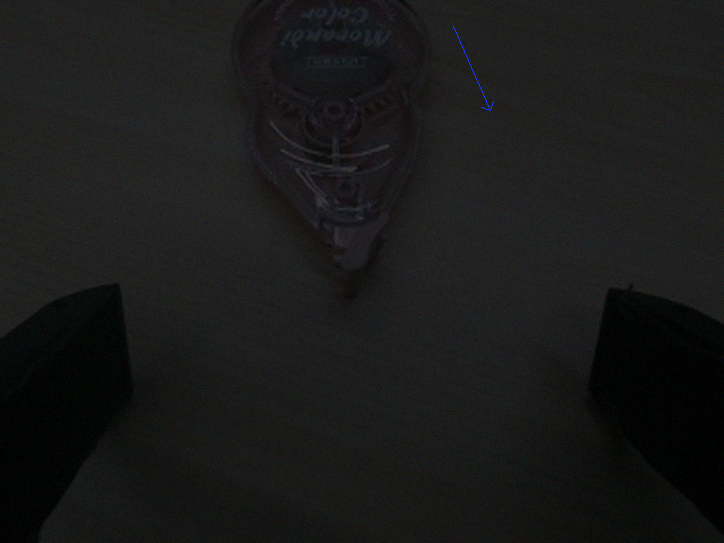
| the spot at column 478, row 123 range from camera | 13.6 cm. |
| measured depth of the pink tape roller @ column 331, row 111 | 11.6 cm. |
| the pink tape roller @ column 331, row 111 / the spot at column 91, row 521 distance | 9.8 cm. |
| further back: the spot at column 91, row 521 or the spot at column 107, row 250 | The spot at column 107, row 250. |
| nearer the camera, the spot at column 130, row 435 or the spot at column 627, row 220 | The spot at column 130, row 435. |
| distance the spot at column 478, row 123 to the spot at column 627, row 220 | 4.4 cm. |
